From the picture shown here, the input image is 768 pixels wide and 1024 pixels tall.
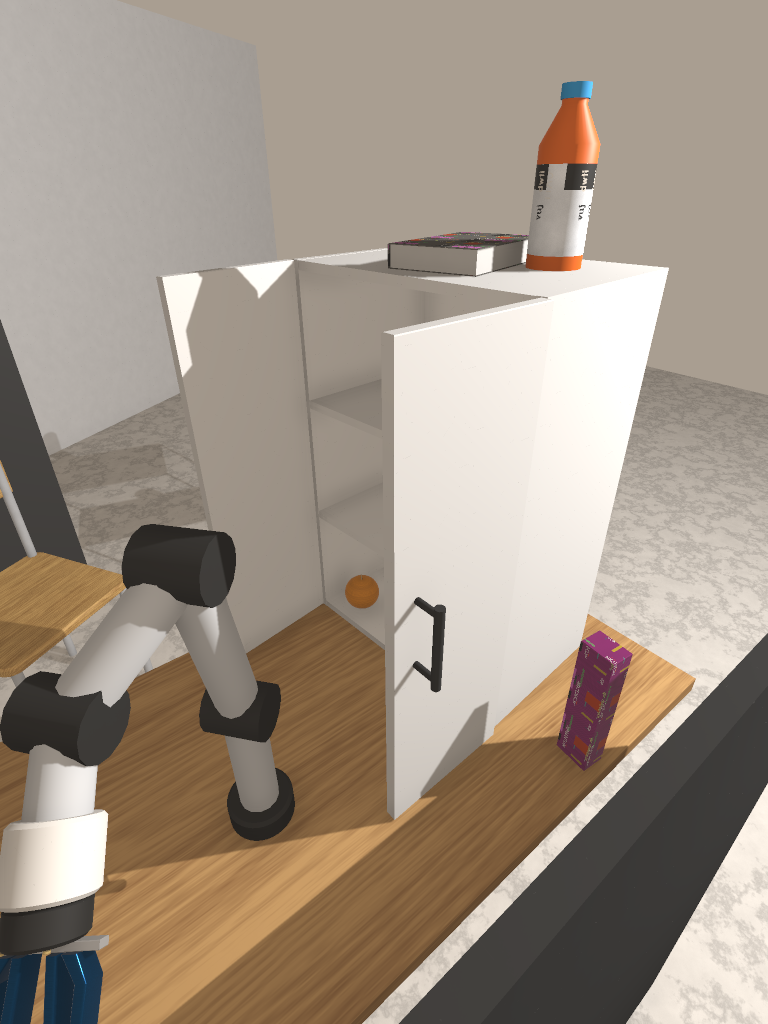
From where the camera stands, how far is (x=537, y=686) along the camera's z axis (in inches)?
34.26

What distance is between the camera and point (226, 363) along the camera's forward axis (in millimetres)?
716

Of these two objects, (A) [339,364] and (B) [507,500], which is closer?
(B) [507,500]

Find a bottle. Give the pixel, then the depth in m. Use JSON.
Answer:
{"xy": [564, 184], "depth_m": 0.584}

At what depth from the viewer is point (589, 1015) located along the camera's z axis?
519 mm

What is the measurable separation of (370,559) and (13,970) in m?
0.770

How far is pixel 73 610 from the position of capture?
1639 mm

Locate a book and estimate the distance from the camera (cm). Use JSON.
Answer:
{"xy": [459, 253], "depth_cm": 60.2}

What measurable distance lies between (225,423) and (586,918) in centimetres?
64.9

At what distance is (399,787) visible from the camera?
66.3 cm

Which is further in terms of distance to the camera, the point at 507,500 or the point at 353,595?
the point at 353,595

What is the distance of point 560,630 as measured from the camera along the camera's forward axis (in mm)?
848

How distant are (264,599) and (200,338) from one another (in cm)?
43.1

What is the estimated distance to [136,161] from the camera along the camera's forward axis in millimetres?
3851

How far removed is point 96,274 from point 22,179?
0.647 metres

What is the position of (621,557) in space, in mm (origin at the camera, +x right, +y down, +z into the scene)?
(1113, 213, 2613)

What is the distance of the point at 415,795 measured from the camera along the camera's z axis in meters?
0.701

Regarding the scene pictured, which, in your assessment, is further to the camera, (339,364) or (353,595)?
(353,595)

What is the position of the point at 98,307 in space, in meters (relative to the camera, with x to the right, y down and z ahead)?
(-1.936, -1.387, 3.781)
